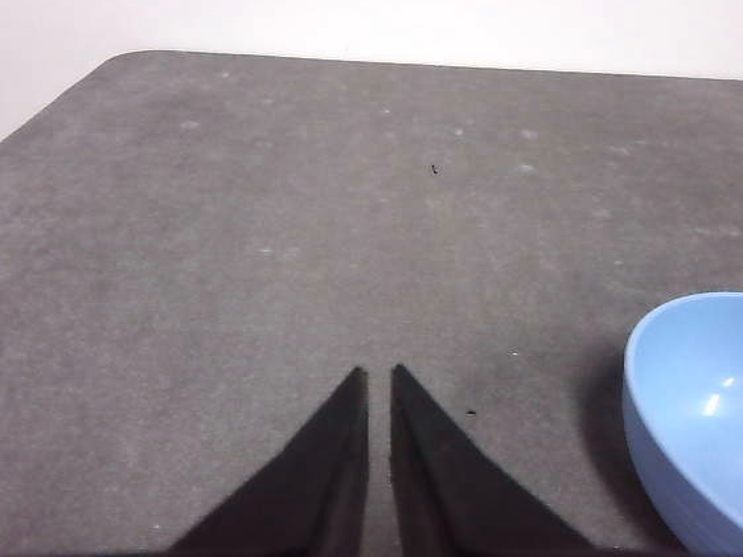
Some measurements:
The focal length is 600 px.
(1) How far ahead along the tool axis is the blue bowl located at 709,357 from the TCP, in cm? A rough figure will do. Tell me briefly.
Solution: 13cm.
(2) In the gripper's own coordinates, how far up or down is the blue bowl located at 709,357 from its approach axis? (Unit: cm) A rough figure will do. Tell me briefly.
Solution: Move 7cm down.
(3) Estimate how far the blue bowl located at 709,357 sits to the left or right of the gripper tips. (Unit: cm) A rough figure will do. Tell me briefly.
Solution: 14cm right.
